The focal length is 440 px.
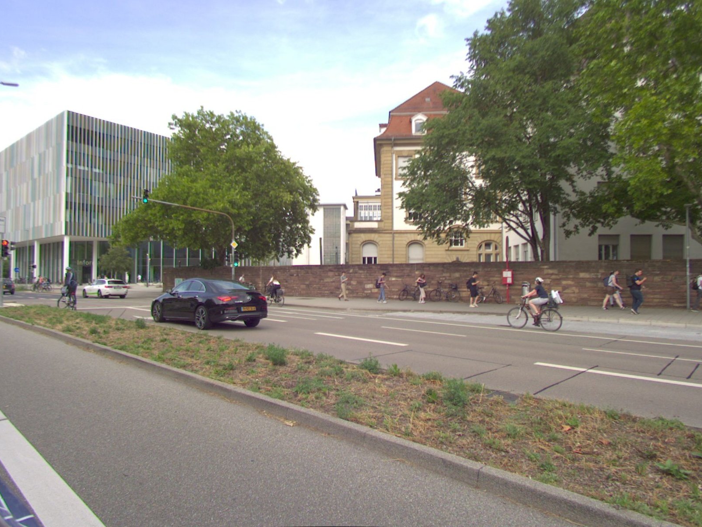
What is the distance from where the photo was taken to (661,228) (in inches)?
1160

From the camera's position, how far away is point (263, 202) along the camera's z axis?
37.4 metres

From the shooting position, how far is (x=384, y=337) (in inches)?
451

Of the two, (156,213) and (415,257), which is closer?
(156,213)

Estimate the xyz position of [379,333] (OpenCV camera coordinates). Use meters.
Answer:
(0.80, 1.94, 12.56)

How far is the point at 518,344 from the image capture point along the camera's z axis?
10.9 meters

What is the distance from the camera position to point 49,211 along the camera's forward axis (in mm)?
73176

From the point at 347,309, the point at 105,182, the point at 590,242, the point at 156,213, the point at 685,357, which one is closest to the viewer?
the point at 685,357

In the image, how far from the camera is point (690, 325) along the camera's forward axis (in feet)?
50.1

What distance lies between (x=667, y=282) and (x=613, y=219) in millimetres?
5762

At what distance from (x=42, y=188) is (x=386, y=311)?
79893mm

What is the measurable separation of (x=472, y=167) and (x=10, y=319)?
19083 millimetres

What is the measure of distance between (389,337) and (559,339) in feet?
15.5

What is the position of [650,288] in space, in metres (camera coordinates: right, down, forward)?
(13.95, 1.13, 20.91)

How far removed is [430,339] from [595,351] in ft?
11.9

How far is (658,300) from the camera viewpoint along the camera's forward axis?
68.0 feet

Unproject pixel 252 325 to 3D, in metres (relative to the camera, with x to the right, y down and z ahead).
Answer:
(-2.94, 1.79, 12.87)

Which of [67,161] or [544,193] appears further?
[67,161]

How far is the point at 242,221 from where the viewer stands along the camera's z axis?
32.5 meters

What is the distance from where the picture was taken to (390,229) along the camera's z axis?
4439 cm

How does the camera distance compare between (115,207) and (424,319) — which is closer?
(424,319)

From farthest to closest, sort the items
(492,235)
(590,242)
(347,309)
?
(492,235), (590,242), (347,309)

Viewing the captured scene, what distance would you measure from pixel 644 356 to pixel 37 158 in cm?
9498
